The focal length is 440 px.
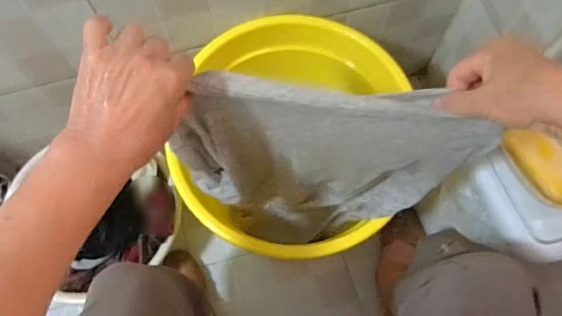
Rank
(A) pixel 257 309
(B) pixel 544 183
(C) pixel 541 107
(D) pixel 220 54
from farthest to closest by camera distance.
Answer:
(A) pixel 257 309, (D) pixel 220 54, (B) pixel 544 183, (C) pixel 541 107

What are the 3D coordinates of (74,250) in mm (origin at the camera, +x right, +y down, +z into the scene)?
(-139, 62, 295)

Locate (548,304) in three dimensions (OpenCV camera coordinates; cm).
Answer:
(52.9, 29.0, 86.7)

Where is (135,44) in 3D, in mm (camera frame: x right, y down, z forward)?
(-115, -90, 347)

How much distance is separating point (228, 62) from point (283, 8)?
120 mm

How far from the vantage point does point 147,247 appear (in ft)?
2.461

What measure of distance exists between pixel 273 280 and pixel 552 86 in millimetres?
668

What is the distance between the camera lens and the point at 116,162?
1.037 ft

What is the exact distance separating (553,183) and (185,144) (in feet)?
1.454

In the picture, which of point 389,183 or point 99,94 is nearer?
point 99,94

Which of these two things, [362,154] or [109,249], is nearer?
[362,154]

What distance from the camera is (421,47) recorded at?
928 mm

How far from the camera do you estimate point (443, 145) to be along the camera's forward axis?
16.59 inches

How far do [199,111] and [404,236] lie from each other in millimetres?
563

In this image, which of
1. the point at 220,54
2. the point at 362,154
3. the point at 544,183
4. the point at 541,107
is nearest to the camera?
the point at 541,107

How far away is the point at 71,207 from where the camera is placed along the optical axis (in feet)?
0.950

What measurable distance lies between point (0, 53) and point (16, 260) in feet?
1.578

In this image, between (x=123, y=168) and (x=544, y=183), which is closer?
(x=123, y=168)

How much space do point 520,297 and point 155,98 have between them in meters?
0.381

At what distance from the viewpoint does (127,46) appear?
0.336 metres

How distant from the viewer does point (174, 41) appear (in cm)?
68.2

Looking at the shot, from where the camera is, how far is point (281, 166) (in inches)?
20.92

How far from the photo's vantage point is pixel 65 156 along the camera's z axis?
0.302 metres
